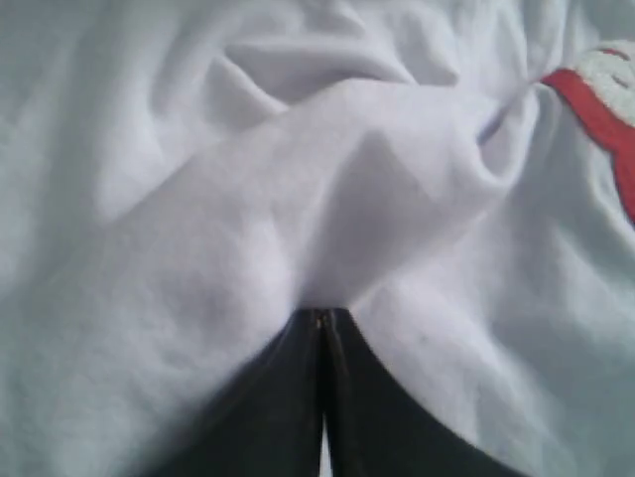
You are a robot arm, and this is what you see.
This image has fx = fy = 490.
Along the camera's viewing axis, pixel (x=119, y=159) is 120 mm out.
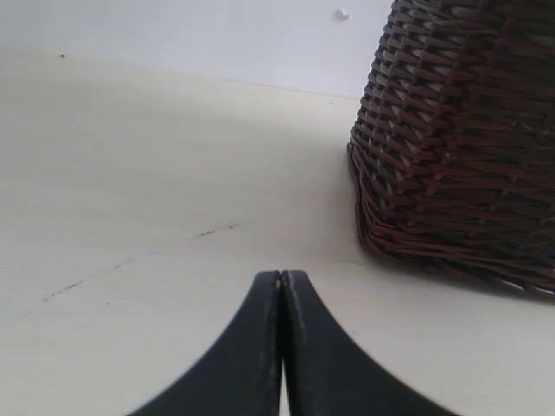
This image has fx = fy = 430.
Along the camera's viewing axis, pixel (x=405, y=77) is 368 mm out.
